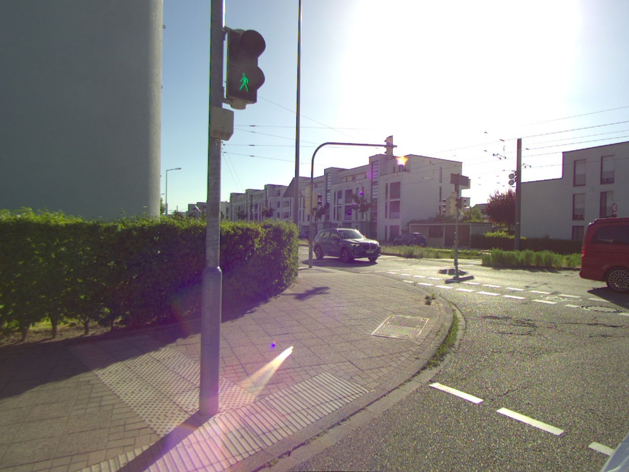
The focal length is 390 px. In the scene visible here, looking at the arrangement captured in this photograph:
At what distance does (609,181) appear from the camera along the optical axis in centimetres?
3037

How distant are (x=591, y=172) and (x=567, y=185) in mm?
2240

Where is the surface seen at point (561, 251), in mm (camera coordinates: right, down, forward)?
(11890, 675, 16593)

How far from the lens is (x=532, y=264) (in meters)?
15.2

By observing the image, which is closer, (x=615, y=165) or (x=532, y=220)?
(x=615, y=165)

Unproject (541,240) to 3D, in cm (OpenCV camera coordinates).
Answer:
(2102, 37, 3193)

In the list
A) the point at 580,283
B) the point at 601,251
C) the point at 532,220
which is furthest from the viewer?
the point at 532,220

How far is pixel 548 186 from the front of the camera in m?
35.2

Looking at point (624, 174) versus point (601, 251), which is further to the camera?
point (624, 174)

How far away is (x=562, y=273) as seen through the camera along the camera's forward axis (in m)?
12.8

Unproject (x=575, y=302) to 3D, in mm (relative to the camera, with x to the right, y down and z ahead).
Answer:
(5924, 1366, 7849)

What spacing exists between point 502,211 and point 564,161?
33.3 feet

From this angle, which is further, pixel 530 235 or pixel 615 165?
pixel 530 235

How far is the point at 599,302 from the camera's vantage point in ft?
25.5

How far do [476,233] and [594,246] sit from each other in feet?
100

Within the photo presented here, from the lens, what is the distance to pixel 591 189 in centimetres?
3169

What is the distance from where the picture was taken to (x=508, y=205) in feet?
140

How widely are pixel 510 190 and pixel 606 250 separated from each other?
128 feet

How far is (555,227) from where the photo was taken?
34.6 m

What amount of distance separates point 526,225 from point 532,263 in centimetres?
2594

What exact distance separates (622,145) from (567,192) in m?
5.56

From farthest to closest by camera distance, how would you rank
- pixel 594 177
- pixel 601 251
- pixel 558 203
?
pixel 558 203
pixel 594 177
pixel 601 251

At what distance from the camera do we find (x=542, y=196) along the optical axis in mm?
35737
